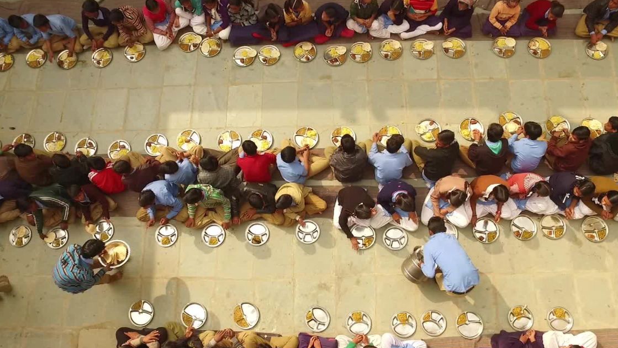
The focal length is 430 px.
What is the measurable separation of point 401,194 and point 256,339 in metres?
2.83

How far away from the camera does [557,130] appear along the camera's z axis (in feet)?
22.7

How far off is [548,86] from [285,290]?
5.52 meters

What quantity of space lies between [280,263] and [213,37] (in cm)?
427

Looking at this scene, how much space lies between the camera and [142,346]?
19.9ft

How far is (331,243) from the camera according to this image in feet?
21.9

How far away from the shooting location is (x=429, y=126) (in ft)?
23.5

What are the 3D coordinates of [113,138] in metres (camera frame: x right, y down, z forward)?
(-3.37, -0.61, 7.54)

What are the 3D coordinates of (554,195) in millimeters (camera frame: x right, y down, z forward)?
(3637, 323, 6351)

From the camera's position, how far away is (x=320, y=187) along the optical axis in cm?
698

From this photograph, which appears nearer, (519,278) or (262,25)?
(519,278)

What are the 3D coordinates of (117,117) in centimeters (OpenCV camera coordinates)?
(-336, -99, 768)

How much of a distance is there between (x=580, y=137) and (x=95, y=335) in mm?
7640

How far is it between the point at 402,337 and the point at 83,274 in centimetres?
449

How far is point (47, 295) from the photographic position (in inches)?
268

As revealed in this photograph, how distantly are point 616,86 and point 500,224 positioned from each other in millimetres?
3268

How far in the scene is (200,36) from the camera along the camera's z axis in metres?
7.95

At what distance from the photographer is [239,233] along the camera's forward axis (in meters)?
6.84

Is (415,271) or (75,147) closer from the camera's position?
(415,271)

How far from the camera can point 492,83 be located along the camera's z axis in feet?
24.2

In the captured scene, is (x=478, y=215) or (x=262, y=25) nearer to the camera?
(x=478, y=215)
